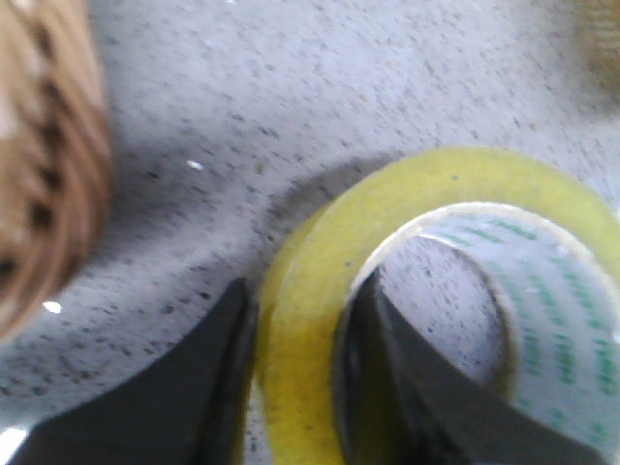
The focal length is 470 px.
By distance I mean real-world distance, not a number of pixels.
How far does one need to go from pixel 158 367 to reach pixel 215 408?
0.012 m

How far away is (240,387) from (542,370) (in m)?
0.111

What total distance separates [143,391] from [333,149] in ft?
0.362

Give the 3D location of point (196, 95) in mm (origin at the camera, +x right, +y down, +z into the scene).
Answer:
(-37, -37, 152)

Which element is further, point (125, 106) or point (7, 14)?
point (125, 106)

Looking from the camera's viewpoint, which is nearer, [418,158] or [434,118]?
[418,158]

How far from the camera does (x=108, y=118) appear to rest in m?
0.144

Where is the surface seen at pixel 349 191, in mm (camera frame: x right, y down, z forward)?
(9, -5, 112)

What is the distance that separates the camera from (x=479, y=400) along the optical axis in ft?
0.239

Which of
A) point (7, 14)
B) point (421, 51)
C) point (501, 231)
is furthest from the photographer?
point (421, 51)

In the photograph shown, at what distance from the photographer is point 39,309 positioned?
0.407ft

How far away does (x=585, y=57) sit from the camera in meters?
0.202

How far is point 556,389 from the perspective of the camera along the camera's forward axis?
0.487 feet

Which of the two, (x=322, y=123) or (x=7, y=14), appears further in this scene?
(x=322, y=123)

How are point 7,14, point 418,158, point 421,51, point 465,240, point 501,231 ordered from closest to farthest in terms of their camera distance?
point 7,14
point 418,158
point 501,231
point 465,240
point 421,51

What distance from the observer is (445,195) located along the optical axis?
0.114m

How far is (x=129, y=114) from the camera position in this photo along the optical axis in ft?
0.477

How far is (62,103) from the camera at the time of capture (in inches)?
4.12

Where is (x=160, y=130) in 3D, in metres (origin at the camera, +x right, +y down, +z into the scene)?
(-0.047, -0.025, 0.147)

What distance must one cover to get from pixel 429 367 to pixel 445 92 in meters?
0.125

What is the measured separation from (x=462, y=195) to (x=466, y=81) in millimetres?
85

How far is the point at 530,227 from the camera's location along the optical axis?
12.5 cm

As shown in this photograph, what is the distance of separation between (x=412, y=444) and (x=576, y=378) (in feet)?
0.327
